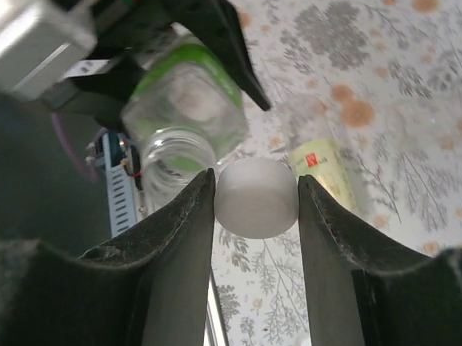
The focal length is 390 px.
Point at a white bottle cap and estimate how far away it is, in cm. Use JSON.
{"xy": [257, 198], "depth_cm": 13.7}
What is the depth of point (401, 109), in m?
0.54
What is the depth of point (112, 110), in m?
0.23
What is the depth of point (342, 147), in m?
0.54
